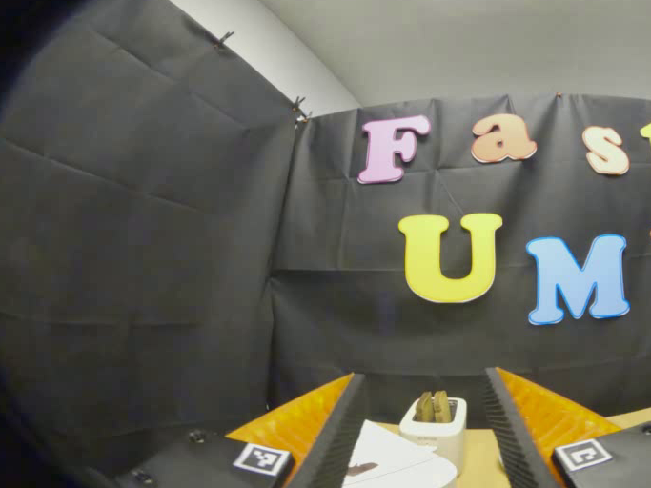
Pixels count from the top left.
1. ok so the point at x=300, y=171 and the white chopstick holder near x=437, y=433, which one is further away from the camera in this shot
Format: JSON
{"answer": "point at x=300, y=171"}
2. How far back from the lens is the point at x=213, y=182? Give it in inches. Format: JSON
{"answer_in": 41.5}
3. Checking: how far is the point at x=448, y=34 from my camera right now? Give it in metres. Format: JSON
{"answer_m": 1.717}
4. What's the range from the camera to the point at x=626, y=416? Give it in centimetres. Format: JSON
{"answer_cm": 42.6}
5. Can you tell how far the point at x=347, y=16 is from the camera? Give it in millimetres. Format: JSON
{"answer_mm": 1828}
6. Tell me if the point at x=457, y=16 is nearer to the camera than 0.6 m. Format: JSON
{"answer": false}
